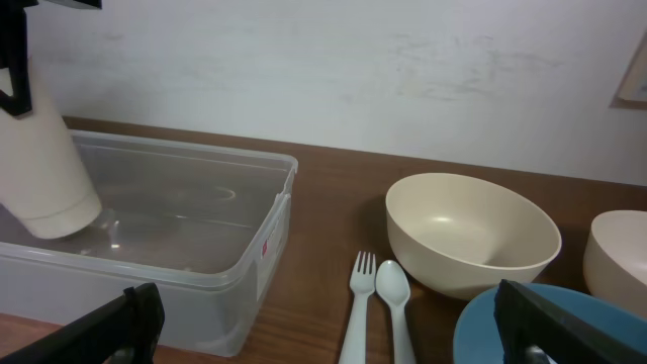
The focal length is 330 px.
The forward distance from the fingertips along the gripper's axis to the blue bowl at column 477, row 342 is three inches.
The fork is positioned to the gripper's right.
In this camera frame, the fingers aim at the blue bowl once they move down.
